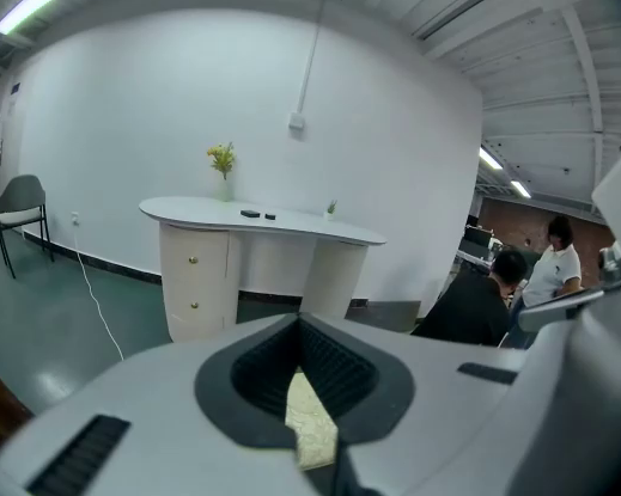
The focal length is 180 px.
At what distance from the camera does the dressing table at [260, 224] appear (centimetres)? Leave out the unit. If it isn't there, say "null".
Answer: 65
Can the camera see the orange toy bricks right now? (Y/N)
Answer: N.
